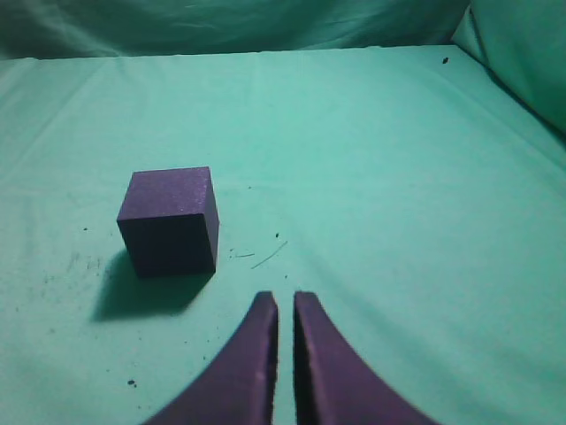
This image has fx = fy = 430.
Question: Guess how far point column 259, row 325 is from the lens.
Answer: approximately 9.4 cm

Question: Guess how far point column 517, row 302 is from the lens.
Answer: approximately 28.0 cm

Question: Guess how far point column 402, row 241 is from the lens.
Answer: approximately 32.9 cm

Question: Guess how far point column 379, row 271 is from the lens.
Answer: approximately 30.6 cm

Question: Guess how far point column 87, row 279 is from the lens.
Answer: approximately 30.9 cm

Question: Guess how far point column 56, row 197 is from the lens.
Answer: approximately 38.9 cm

